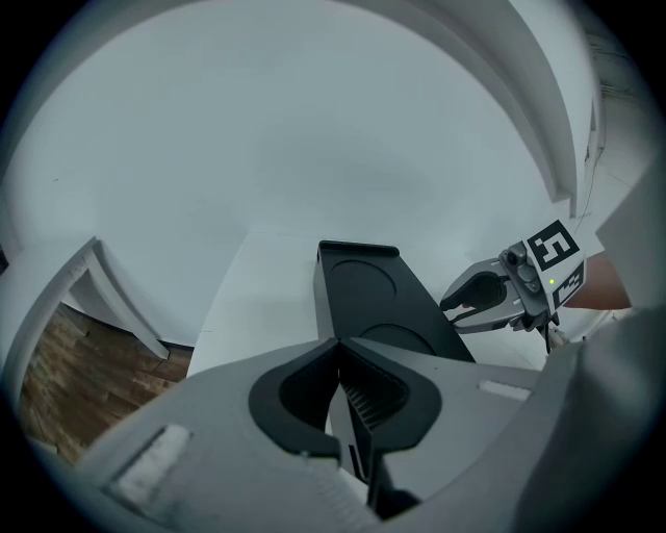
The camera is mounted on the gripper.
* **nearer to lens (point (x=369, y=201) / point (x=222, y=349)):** point (x=222, y=349)
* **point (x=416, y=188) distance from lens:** 0.34 m
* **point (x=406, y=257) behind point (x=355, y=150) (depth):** 0.13 m
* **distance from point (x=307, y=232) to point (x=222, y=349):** 0.29 m
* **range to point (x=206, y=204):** 0.28 m
